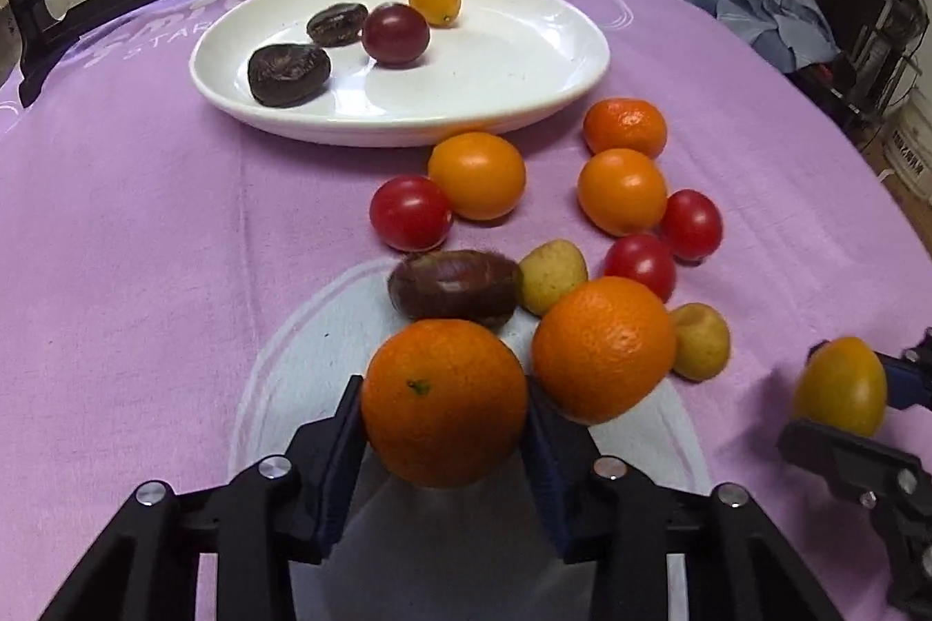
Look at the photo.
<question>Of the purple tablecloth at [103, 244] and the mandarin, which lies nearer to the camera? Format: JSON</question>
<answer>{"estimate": "mandarin"}</answer>
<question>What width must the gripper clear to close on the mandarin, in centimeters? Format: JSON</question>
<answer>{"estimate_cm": 4.1}</answer>
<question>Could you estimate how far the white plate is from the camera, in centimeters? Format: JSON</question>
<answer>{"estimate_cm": 25.8}</answer>
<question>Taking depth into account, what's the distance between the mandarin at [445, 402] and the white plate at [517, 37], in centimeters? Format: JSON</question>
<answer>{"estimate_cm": 26.3}</answer>
